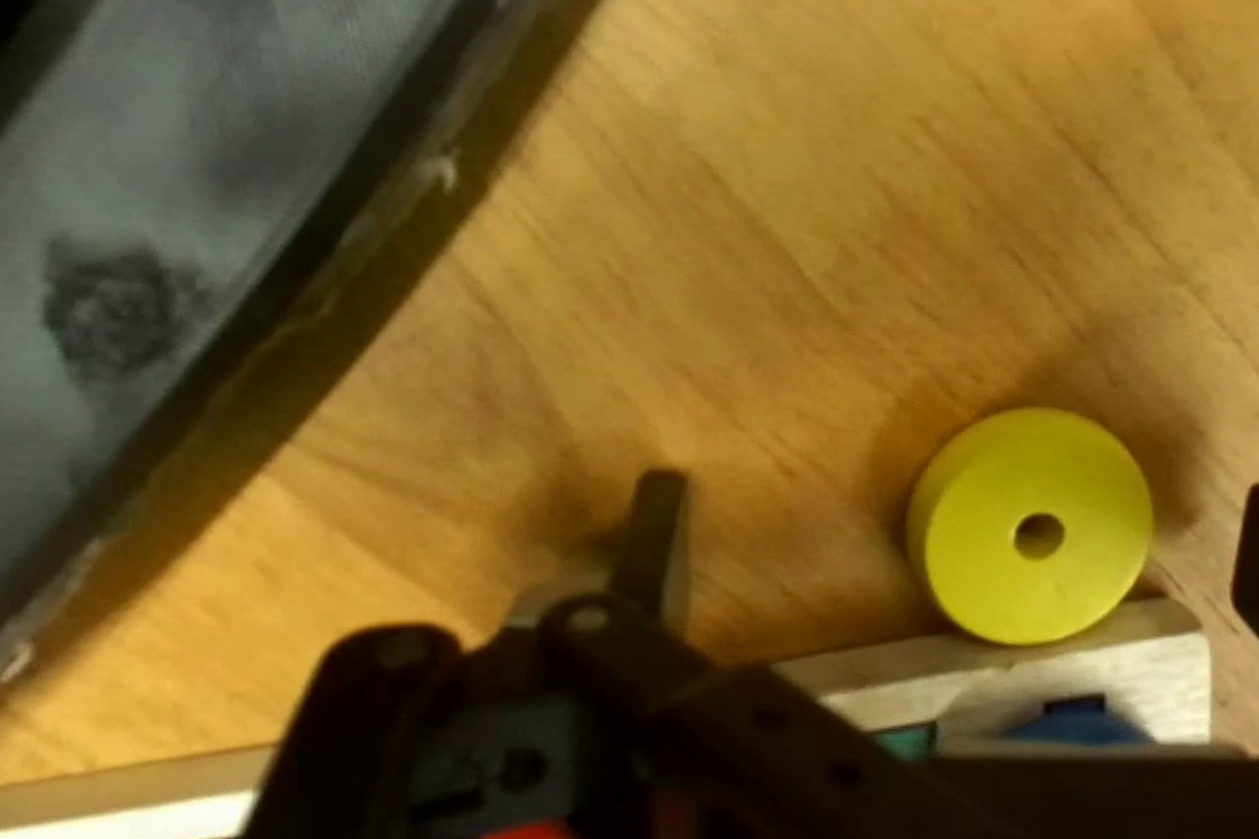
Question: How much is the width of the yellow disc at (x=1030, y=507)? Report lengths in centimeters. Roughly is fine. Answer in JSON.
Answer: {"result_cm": 4}

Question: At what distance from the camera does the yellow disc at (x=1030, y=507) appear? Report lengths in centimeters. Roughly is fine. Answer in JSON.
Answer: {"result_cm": 15}

